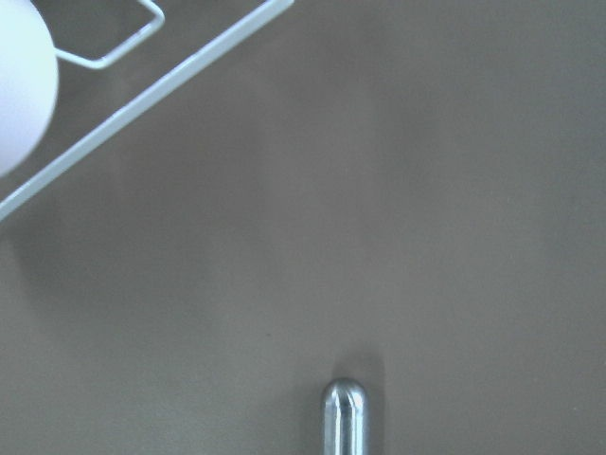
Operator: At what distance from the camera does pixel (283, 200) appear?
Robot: About 23.4 cm from the camera.
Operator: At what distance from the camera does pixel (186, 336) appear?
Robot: About 25.1 cm from the camera.
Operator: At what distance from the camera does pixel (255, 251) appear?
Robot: About 23.9 cm from the camera.
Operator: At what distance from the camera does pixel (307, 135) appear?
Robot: About 22.8 cm from the camera.
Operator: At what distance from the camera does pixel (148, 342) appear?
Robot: About 25.4 cm from the camera.
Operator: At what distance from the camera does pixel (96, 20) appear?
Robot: About 23.5 cm from the camera.
